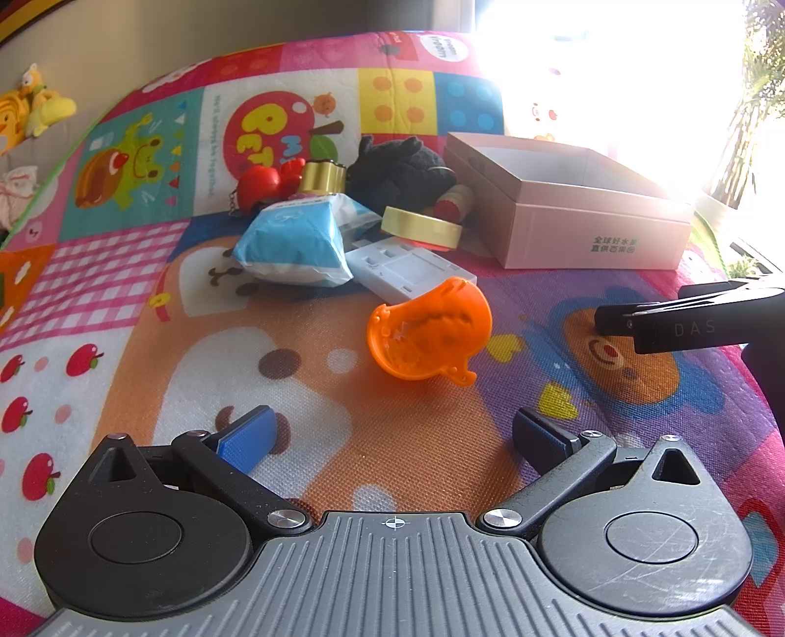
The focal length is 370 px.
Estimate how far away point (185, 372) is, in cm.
17.6
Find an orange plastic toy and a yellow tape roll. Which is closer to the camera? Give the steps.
Orange plastic toy: at (430, 329), depth ≈ 16.3 cm
Yellow tape roll: at (422, 227), depth ≈ 23.9 cm
Compare the depths: 16.3 < 23.9
Closer to the camera: orange plastic toy
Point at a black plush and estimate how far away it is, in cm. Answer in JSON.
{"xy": [398, 167], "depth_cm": 27.0}
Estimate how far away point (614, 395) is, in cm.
16.5
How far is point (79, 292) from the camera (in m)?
0.239
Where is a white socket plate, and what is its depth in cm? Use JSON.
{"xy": [410, 270], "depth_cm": 22.2}
